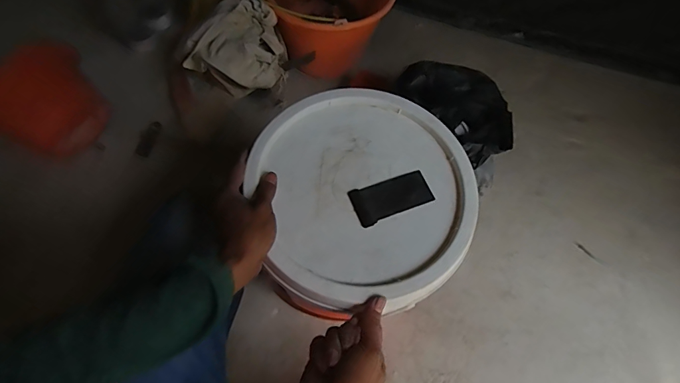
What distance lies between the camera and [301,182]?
533 mm

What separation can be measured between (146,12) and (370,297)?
1.046 m

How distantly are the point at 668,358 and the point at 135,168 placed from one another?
1192mm

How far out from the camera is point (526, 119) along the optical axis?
103.4 centimetres

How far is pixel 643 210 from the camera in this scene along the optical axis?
0.932 m

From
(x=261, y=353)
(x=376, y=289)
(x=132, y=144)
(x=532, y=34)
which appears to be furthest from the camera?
(x=532, y=34)

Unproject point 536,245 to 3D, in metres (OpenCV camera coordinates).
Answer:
(0.427, 0.116, 0.902)

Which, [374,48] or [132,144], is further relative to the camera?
[374,48]

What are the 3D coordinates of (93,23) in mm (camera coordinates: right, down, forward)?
(-656, -446, 1033)

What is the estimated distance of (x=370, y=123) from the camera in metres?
0.579

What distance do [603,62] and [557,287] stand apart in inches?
29.48

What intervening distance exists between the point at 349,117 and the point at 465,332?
523 millimetres

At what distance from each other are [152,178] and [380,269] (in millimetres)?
673

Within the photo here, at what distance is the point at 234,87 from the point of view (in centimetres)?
90.1

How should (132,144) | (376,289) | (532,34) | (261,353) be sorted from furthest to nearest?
1. (532,34)
2. (132,144)
3. (261,353)
4. (376,289)

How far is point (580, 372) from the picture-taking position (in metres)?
0.818

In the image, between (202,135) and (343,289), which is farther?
(202,135)

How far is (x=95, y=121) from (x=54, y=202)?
203mm

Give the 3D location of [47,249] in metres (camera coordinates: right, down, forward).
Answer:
(-0.630, 0.124, 0.848)

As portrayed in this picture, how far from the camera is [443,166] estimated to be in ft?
1.813

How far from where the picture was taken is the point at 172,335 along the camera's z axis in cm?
39.8

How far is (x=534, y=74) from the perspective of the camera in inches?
45.56

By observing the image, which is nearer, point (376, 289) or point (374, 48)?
point (376, 289)
